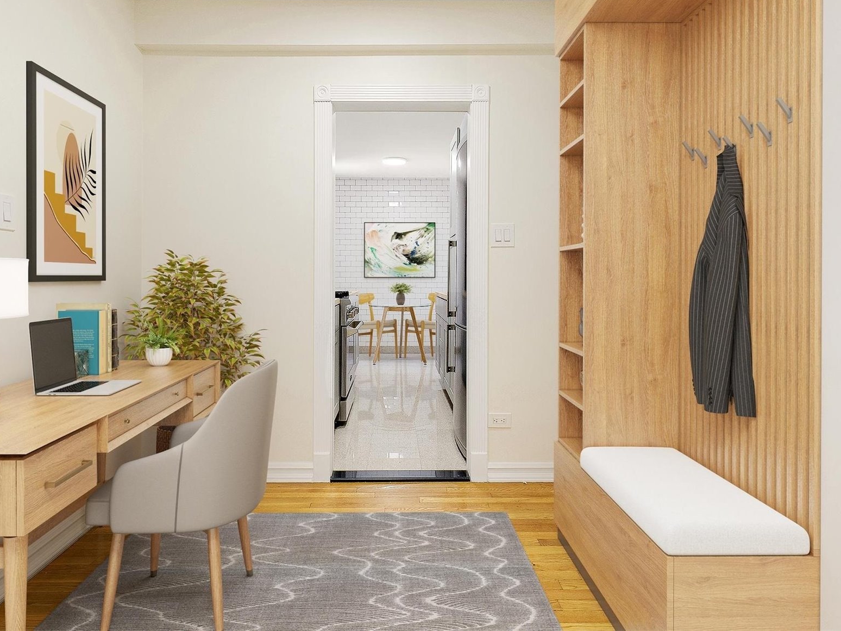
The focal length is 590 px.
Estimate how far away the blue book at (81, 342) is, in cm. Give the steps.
Edges: (80, 309), (80, 376)
Physical span ≈ 28.8 cm
Span in the image = 376 − 309 = 67 px
Distance = focal length × physical span ÷ span in the image = 590 × 28.8 ÷ 67 = 253.6 cm
